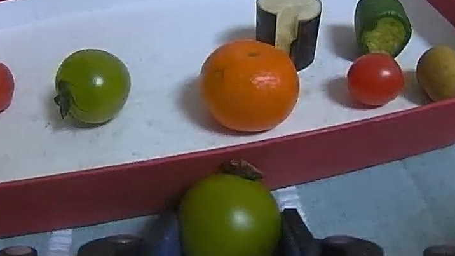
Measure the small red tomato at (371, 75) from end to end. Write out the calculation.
True size: about 2.5 cm
Edges: (359, 57), (389, 101)
Size in the image = sqrt((389 - 359)^2 + (101 - 57)^2) = 53 px
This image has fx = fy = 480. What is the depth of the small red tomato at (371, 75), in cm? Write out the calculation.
Depth = focal length * true size / size in the image = 480 * 2.5 / 53 = 22.6 cm
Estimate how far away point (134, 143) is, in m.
0.205
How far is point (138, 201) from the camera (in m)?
0.165
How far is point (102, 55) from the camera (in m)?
0.207
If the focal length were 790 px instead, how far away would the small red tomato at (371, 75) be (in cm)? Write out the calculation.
Depth = focal length * true size / size in the image = 790 * 2.5 / 53 = 37.3 cm
